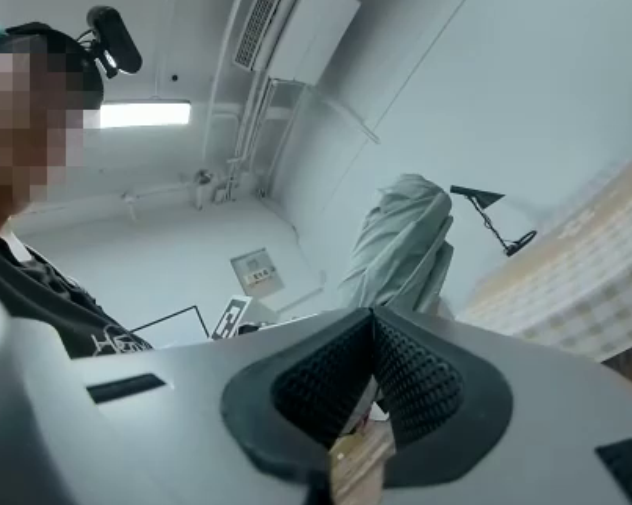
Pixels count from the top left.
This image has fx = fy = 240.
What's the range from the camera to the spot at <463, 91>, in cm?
109.6 centimetres
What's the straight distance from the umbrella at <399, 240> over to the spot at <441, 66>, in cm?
173.8 centimetres
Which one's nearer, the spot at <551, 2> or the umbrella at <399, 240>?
the umbrella at <399, 240>
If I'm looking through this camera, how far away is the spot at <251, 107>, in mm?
2089 millimetres
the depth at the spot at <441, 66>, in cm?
112.9 centimetres
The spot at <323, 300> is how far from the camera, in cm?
294.8 centimetres
